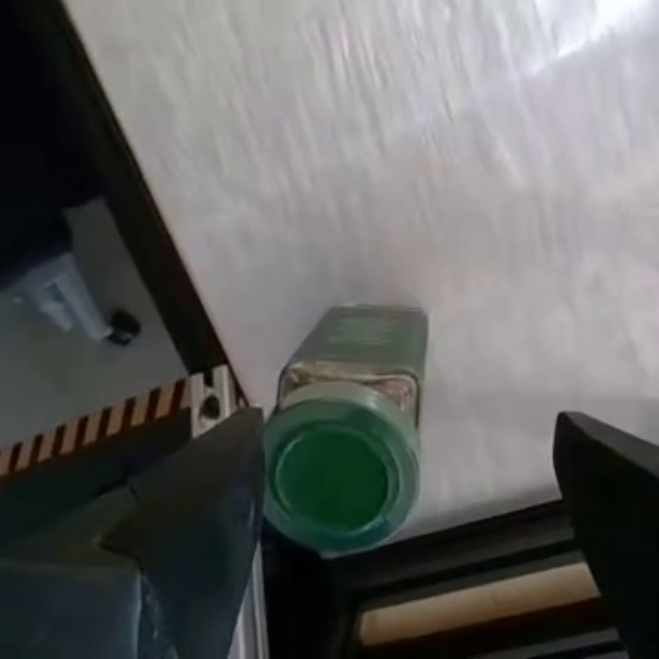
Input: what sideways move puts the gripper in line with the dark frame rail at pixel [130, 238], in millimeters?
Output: left 106 mm
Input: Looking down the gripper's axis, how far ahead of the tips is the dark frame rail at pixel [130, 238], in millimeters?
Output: 156 mm
